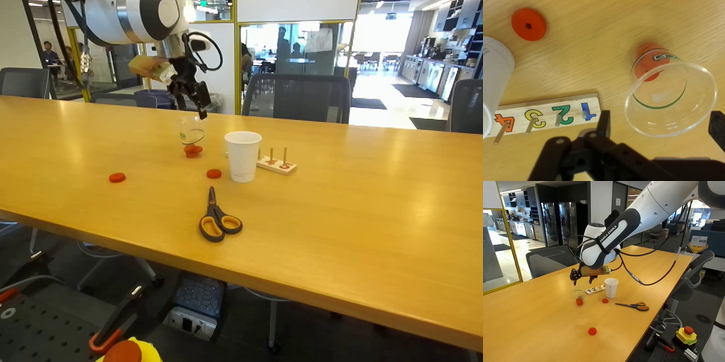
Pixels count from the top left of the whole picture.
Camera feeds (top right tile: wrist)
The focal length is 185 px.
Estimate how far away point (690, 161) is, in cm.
9.4
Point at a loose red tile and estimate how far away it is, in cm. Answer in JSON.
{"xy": [529, 22], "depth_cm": 21.5}
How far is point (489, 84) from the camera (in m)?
0.177
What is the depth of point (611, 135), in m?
0.364
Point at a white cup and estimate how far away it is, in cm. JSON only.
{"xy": [491, 75], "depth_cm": 18.6}
